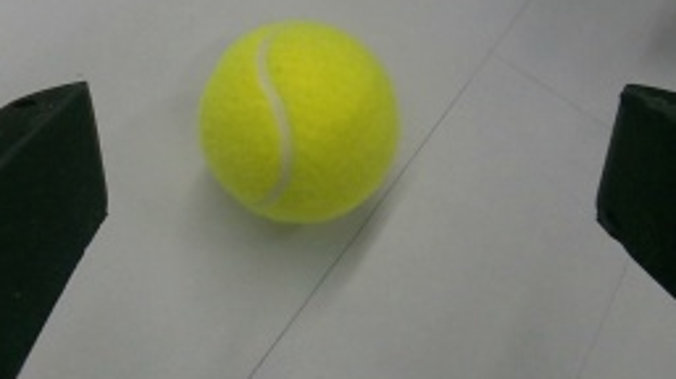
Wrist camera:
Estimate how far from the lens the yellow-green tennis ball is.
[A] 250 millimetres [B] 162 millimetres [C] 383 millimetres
B
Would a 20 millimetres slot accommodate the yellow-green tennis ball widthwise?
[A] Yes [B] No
B
